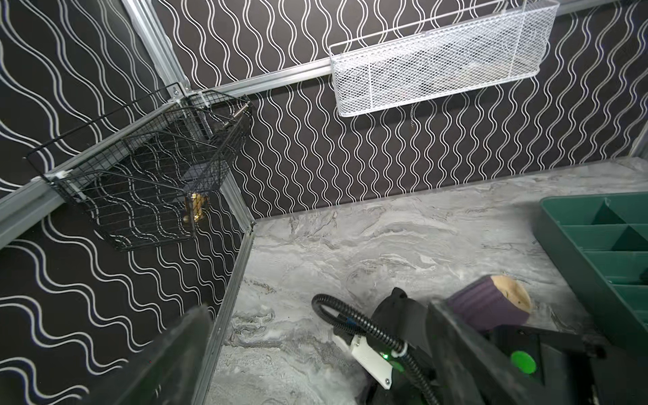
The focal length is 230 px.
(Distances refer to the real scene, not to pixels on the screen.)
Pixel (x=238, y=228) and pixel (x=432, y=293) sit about 59.2 cm from each other.
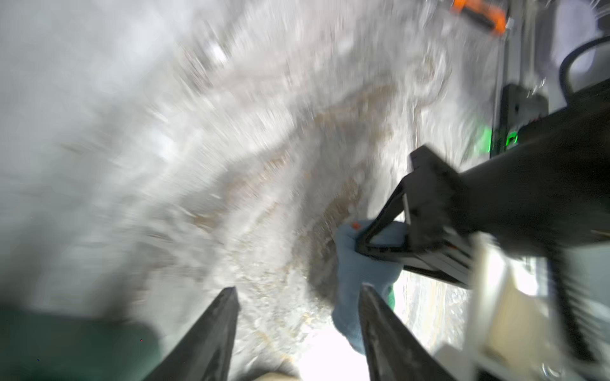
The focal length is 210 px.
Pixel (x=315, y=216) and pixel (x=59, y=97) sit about 33.0 cm from each other.
